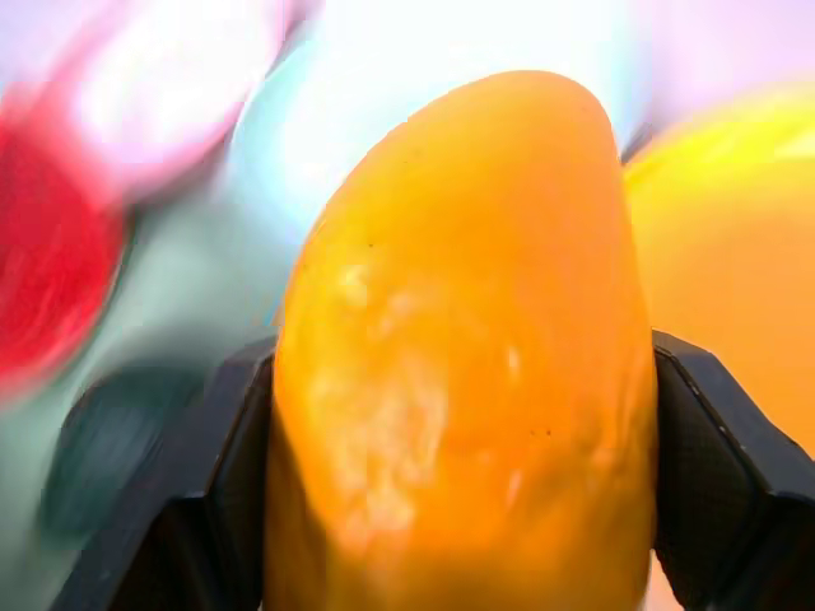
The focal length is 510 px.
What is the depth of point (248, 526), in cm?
6.4
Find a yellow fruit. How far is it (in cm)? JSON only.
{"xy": [465, 387], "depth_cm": 5.9}
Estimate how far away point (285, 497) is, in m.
0.066
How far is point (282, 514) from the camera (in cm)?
6.7
